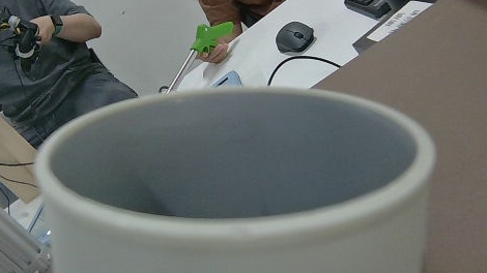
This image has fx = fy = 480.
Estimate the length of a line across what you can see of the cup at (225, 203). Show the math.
True size ≈ 7.1 cm
Opposite edges: (45, 203), (426, 203)
Size in the image = 426 − 45 = 381 px
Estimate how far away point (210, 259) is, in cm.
7.1
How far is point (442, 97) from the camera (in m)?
0.411
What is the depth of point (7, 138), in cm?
136.3
